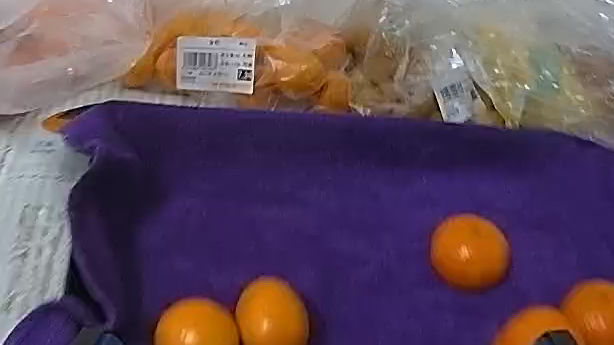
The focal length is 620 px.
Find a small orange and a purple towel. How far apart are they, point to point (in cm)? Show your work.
Small orange: at (466, 246), depth ≈ 30.7 cm
Purple towel: at (188, 200), depth ≈ 33.4 cm
Difference across the image ≈ 14.9 cm
Depth difference = 33.4 - 30.7 = 2.7 cm
Total distance = sqrt(difference across the image^2 + depth difference^2) = sqrt(14.9^2 + 2.7^2) = 15.1 cm
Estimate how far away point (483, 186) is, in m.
0.389
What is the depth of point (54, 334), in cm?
21.2
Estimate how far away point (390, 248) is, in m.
0.332
